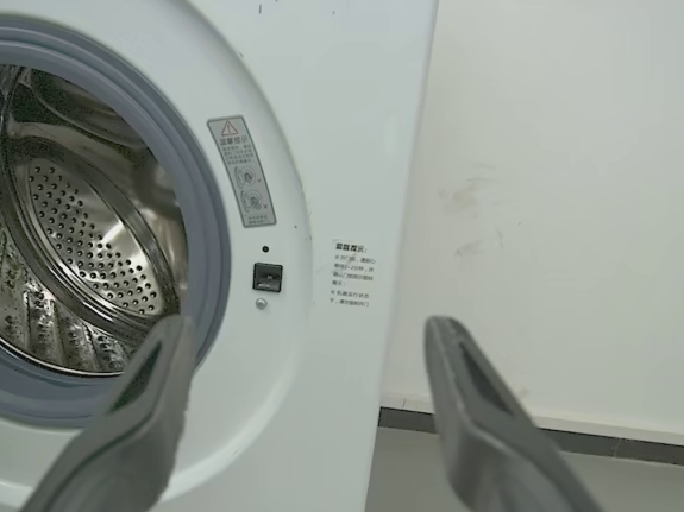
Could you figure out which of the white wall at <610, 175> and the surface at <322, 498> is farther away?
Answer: The white wall at <610, 175>.
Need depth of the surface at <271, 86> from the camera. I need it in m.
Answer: About 0.394 meters.
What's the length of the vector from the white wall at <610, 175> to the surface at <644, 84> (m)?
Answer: About 0.139 meters.
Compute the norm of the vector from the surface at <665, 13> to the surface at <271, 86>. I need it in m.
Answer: About 0.769 meters.
